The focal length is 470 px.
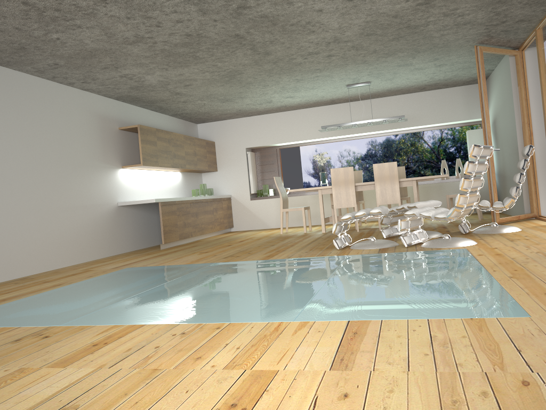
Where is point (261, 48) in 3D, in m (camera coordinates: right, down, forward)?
(-0.14, -1.71, 5.71)

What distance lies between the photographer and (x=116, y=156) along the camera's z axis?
7483 millimetres

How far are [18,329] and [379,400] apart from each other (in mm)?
2314

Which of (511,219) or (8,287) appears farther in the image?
(511,219)

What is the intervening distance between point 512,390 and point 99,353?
1.71 meters

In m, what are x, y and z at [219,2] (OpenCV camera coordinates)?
(-0.49, -1.70, 4.28)

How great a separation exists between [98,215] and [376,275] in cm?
477

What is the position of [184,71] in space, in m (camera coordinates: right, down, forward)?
(-1.19, -1.60, 6.35)

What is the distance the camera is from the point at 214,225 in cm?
935

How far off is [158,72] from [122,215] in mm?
2449

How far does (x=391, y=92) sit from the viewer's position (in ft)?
29.6

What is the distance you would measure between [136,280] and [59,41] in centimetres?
258

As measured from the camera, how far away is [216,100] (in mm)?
8346

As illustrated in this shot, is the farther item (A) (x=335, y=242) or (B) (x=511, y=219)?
(B) (x=511, y=219)

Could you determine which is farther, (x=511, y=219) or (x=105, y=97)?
(x=105, y=97)

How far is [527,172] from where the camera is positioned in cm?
670

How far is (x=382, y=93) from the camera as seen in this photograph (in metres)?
9.10

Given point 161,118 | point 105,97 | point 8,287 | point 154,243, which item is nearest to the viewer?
point 8,287

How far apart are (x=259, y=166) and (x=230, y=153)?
73cm

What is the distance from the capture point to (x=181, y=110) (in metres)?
8.94

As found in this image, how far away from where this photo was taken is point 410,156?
976 cm

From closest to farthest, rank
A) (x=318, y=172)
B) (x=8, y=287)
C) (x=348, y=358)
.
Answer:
(x=348, y=358)
(x=8, y=287)
(x=318, y=172)

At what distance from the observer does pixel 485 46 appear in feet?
20.9
